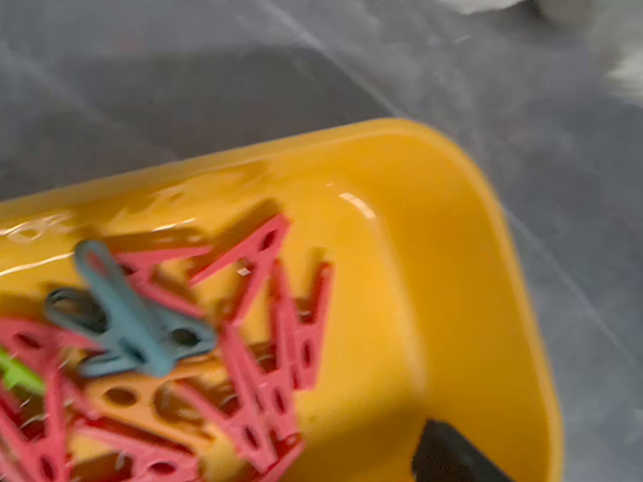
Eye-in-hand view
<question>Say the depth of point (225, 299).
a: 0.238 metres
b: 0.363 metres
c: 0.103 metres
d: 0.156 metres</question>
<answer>a</answer>
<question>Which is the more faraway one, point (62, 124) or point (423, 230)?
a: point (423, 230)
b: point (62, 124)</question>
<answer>a</answer>
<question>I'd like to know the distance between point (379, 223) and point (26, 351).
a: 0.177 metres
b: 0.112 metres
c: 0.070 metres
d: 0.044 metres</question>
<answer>a</answer>
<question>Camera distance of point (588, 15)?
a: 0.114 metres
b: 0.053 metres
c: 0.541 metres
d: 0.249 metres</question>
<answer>d</answer>
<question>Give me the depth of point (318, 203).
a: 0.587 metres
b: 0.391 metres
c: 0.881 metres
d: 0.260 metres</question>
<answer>d</answer>
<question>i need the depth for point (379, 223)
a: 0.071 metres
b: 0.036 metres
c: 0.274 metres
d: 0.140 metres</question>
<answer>c</answer>
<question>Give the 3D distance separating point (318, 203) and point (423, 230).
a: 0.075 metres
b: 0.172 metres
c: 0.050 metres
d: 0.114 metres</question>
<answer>c</answer>
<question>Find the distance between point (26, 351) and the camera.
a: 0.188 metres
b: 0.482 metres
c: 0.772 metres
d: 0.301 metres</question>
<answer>a</answer>
